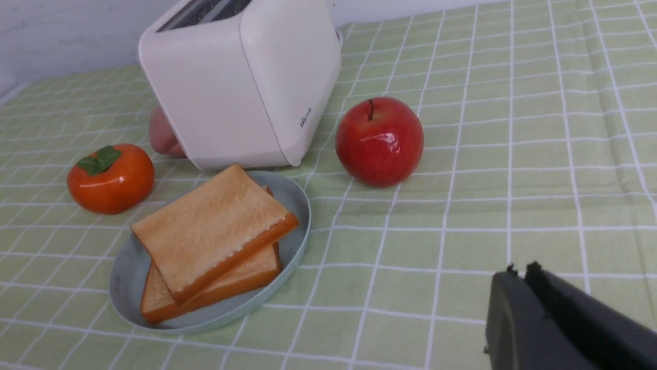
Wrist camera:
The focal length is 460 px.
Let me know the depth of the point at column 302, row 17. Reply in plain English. The camera is separated from the point at column 302, row 17 by 487 mm.
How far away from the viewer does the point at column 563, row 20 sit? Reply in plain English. The distance from the camera to the point at column 563, row 20 is 594 mm.
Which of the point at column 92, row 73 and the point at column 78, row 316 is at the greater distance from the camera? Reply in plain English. Checking the point at column 92, row 73 against the point at column 78, row 316, the farther from the camera turns out to be the point at column 92, row 73.
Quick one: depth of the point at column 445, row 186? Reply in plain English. From the lens, the point at column 445, row 186 is about 422 mm away.
